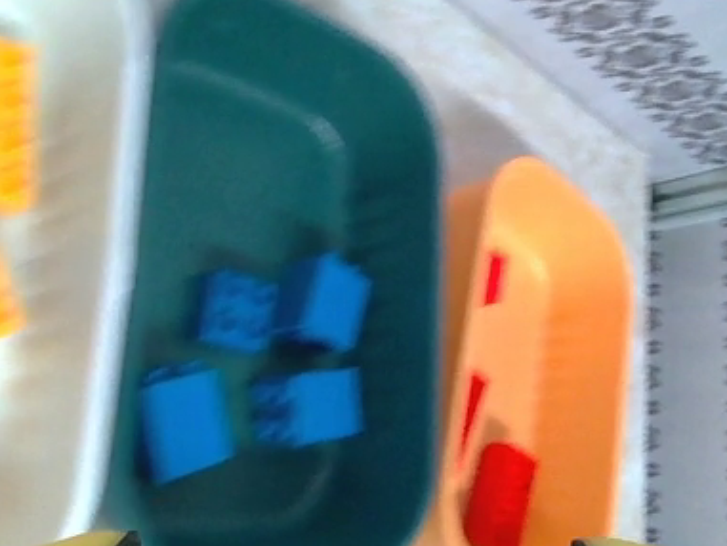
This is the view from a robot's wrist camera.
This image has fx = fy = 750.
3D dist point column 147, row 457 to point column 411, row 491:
0.125 meters.
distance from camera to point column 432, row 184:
0.383 meters.
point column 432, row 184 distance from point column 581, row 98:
0.304 meters.
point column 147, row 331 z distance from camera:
0.328 meters.
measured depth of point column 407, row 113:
0.387 meters.
